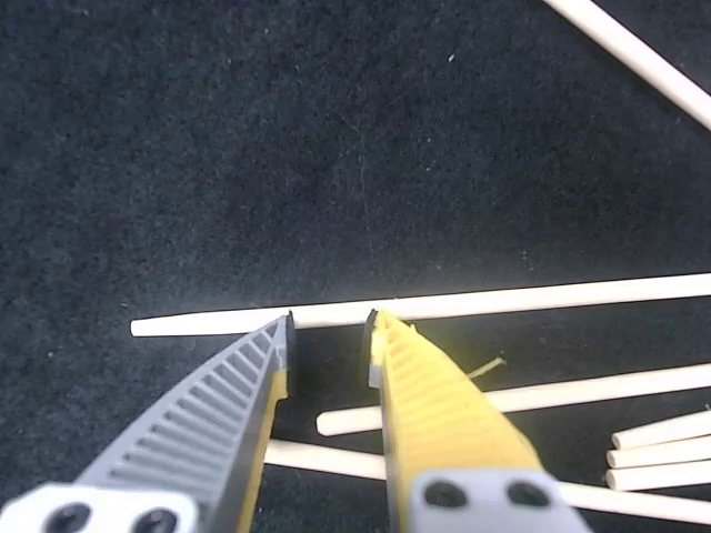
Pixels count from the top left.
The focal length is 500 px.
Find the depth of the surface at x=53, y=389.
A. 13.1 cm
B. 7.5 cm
A.
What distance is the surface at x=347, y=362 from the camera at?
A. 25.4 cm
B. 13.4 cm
B.
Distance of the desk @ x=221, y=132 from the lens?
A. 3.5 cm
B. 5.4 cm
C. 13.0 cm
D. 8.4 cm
C.
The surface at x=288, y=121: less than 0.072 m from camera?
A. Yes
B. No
B.
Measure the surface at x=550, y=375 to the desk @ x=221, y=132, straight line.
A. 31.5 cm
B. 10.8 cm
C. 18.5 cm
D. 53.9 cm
B.
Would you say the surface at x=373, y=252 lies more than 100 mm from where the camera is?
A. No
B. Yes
B.
